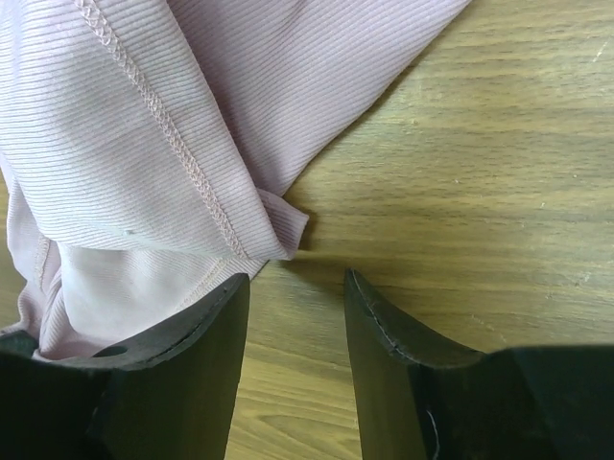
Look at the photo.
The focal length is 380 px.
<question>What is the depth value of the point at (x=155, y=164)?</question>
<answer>About 4.9 inches</answer>
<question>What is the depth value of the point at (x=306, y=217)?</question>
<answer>About 5.7 inches</answer>
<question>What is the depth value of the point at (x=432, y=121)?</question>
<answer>About 4.8 inches</answer>
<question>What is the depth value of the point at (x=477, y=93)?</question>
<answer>About 4.5 inches</answer>
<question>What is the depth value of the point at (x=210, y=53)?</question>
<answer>About 5.1 inches</answer>
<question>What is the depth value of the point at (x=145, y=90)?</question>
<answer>About 4.4 inches</answer>
